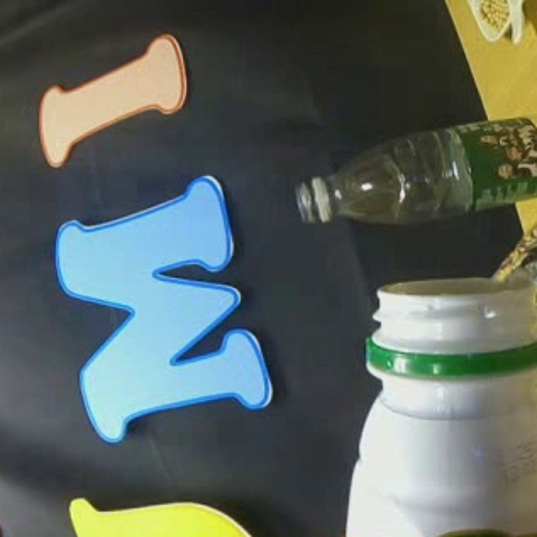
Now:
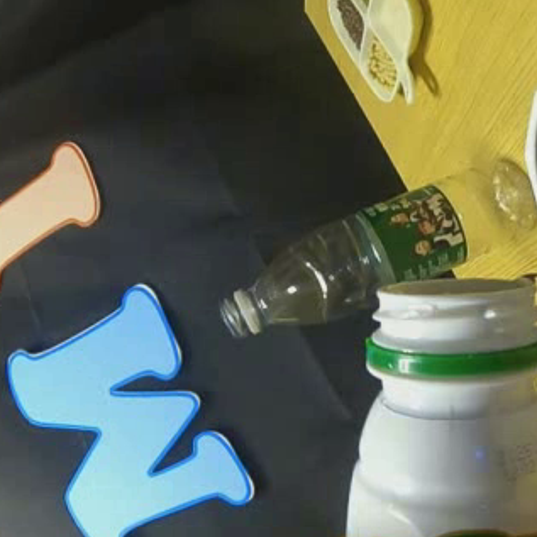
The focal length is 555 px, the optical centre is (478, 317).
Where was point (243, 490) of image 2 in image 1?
[260, 395]
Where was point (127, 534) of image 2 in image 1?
[132, 420]
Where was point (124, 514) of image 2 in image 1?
[134, 399]
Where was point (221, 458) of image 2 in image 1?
[246, 358]
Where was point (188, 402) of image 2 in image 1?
[228, 296]
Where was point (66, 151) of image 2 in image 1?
[164, 43]
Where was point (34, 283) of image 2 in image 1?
[103, 161]
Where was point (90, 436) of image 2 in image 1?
[122, 314]
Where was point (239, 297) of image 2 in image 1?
[316, 184]
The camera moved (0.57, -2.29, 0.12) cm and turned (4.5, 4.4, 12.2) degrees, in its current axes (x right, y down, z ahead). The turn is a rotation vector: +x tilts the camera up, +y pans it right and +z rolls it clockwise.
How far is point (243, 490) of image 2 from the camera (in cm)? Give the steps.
In image 1: (260, 395)
Lens distortion: too large to triangulate
Depth ~ 61.3 cm
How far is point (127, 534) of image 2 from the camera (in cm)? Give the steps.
In image 1: (132, 420)
Lens distortion: too large to triangulate
Depth ~ 57.0 cm
